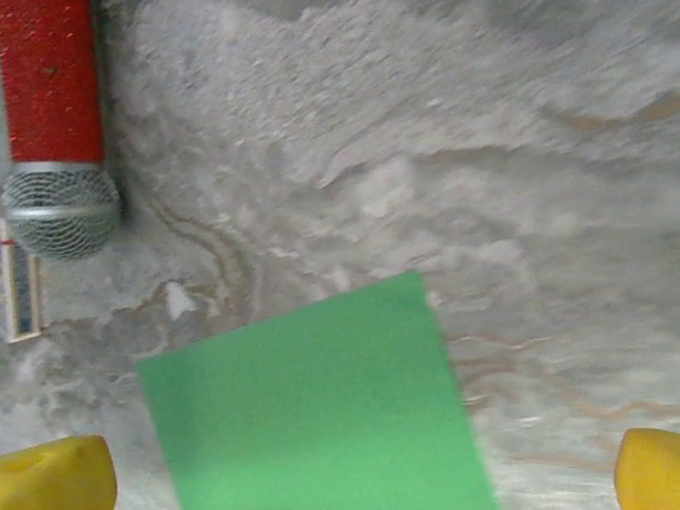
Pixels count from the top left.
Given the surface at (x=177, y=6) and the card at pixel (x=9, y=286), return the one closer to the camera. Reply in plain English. The surface at (x=177, y=6), by the look of it.
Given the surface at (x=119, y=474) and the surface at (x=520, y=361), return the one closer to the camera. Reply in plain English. The surface at (x=520, y=361), by the look of it.
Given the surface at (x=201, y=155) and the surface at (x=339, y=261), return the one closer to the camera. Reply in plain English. The surface at (x=339, y=261), by the look of it.
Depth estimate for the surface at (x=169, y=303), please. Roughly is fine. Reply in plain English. 27 cm or so.
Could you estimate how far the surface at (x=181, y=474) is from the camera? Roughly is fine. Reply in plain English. 29 cm.
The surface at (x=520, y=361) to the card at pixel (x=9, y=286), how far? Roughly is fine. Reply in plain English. Somewhere around 33 cm.
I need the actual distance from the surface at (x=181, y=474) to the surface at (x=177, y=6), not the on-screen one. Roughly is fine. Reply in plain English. It's about 23 cm.
